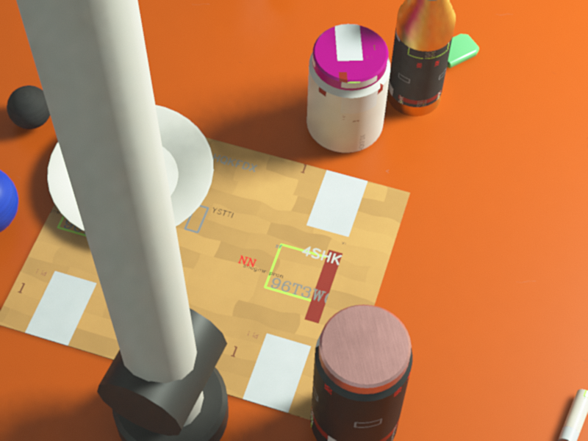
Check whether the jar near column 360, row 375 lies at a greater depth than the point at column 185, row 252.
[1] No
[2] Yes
[1]
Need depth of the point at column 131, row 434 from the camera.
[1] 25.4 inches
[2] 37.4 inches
[2]
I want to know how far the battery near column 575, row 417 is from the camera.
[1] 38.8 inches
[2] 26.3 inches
[1]
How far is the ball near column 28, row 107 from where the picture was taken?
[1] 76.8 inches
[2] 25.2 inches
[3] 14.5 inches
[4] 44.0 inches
[4]
